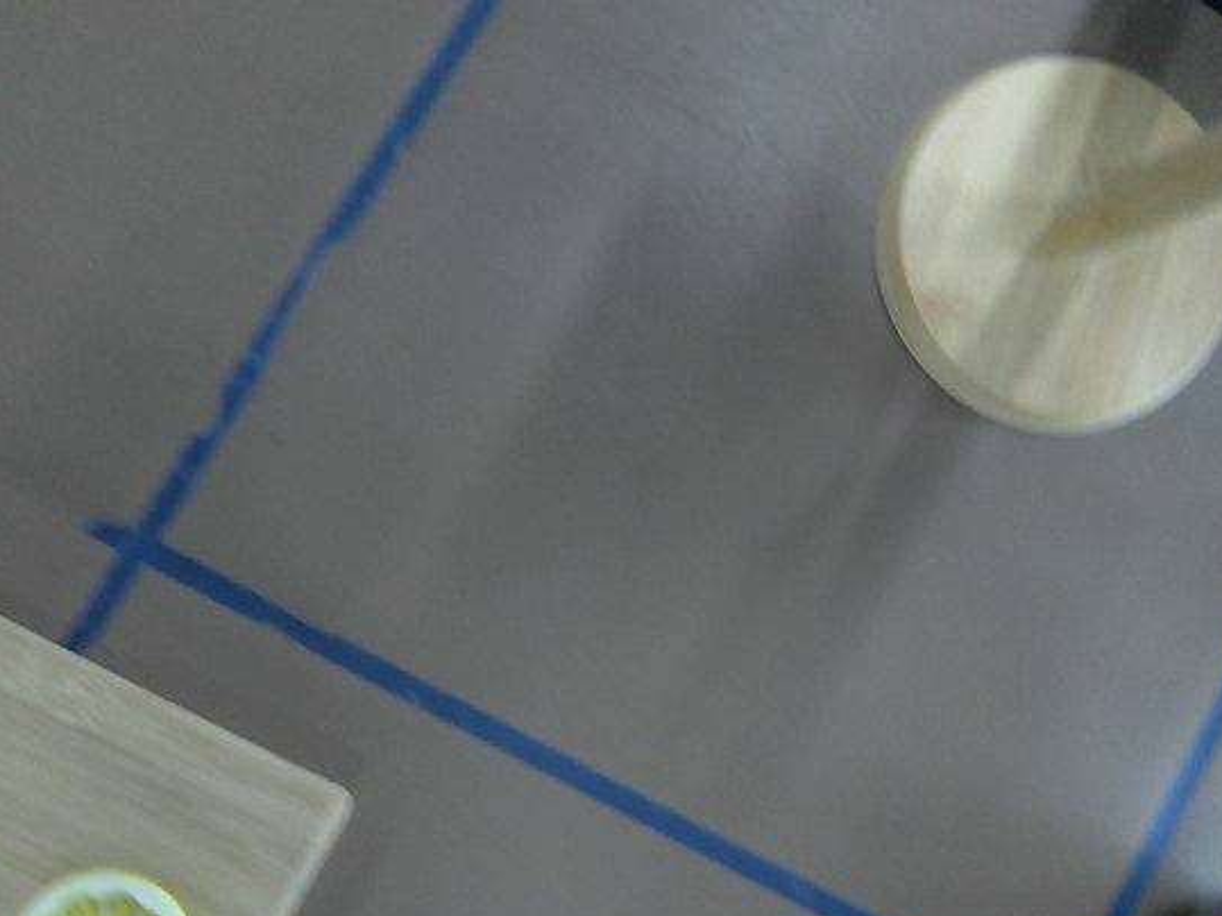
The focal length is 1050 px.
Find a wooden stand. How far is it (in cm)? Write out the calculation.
Position in the image: (1050, 338)
Edge pixels: (978, 79), (1136, 415)
Size in pixels = √((1136 - 978)² + (415 - 79)²) = 371 px
Physical size ≈ 14.5 cm
Depth = focal length × physical size / size in pixels = 1050 × 14.5 / 371 = 41.0 cm
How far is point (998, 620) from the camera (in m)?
0.413
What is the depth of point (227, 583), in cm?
37.5
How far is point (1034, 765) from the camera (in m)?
0.414
